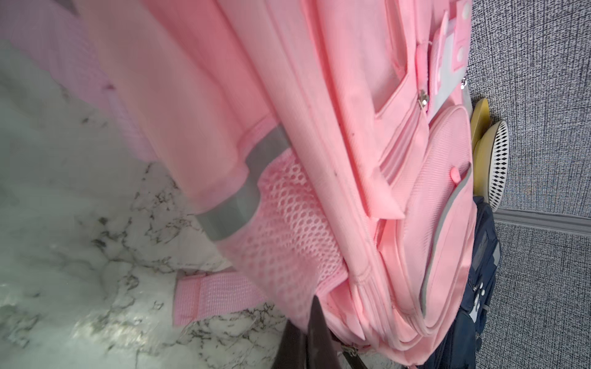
* **distance the surface at (507, 285) to the surface at (72, 49):** 101.2 cm
* **the surface at (72, 49) distance to camera:** 8.4 cm
* **depth reading for the surface at (507, 285):** 65.6 cm
* **far object the surface at (58, 305) vs the surface at (448, 67):** The surface at (448, 67)
* **distance from camera to the surface at (489, 17):** 36.3 cm
* **viewer distance to the surface at (108, 165):** 9.6 cm
